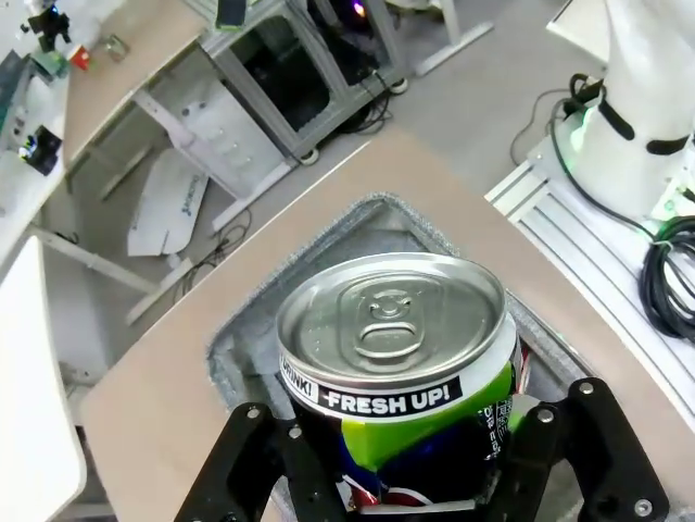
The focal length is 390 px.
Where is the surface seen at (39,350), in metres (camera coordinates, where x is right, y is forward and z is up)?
(-0.562, 0.550, -0.152)

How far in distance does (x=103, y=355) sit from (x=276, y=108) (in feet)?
4.69

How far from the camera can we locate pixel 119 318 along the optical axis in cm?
173.7

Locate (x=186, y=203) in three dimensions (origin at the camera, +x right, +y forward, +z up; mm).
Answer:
(-788, 1796, 307)

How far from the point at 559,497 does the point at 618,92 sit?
0.36 m

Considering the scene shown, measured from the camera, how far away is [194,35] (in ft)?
3.09

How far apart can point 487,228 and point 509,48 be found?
1.57 meters

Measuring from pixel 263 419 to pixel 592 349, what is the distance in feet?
0.97

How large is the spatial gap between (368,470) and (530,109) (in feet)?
5.18

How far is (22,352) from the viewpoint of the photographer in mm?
572

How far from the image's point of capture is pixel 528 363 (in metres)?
0.28

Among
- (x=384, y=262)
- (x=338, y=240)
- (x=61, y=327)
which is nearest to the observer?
(x=384, y=262)

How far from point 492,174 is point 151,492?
1.33 m

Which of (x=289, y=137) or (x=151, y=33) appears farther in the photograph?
(x=289, y=137)

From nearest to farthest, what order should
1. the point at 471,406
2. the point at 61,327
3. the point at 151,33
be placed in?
the point at 471,406 < the point at 151,33 < the point at 61,327

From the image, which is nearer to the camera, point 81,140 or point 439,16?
point 81,140

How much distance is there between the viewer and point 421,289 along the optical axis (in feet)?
0.36

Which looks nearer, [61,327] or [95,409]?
[95,409]

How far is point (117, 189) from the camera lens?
210.5cm

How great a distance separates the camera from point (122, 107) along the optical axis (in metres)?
0.95

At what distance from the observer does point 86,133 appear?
95.1 cm

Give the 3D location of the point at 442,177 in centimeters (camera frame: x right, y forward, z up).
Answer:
(9.8, 39.6, 9.3)

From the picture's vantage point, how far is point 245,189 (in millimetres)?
1636
